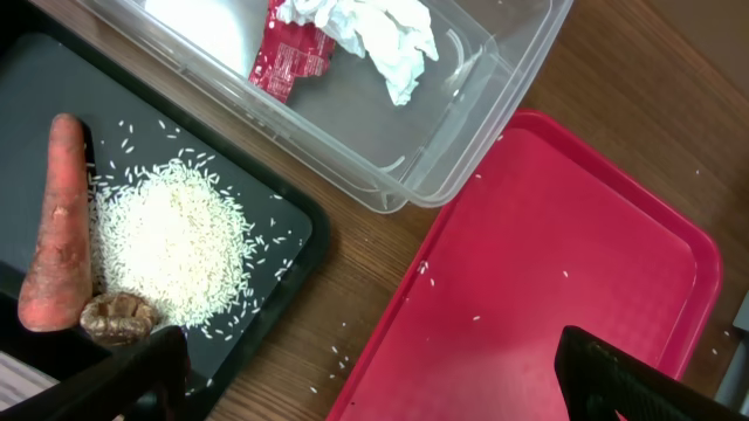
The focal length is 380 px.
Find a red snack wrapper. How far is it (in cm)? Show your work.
Pixel: (290, 53)
Edge pixels: (261, 46), (328, 63)
Apparent span = √((328 − 261)² + (63 − 46)²) = 69 px
Physical span ≈ 5.0 cm
Distance from the camera = focal length × physical span ÷ apparent span = 380 × 5.0 ÷ 69 = 27.5 cm
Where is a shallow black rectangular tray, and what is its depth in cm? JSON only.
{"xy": [293, 222], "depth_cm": 30.5}
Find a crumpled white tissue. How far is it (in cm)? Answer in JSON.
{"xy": [375, 28], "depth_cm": 28.9}
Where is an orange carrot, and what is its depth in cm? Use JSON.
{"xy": [59, 228], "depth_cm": 24.6}
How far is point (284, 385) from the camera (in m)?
0.30
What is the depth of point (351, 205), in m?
0.32
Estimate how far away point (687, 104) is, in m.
0.40
